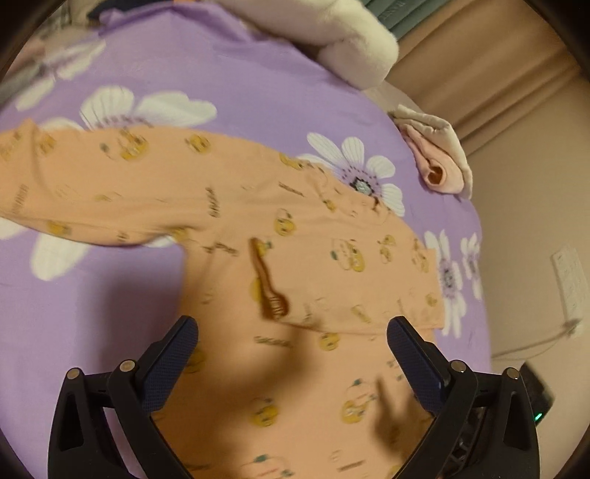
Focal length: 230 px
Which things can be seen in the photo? There is an orange printed garment, a purple floral sheet, a fluffy white item, a folded pink and white cloth, curtains, a wall fitting with a cable, and a two-jawed gripper.
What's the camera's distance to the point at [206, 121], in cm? Close to 21.6 cm.
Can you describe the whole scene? A light orange garment with small yellow printed figures lies on a purple sheet with large white flowers, with part of it folded over. A fluffy white item and a folded pink and white cloth sit near the far edge of the bed, with beige curtains and a pale wall beyond. The dark jaws of a gripper reach in from the bottom of the view.
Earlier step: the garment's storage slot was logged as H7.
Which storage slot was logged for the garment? The garment's storage slot was logged as H7.
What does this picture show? It shows a light orange printed garment spread out on a purple floral bedsheet, with a gripper's two jaws in front of it.
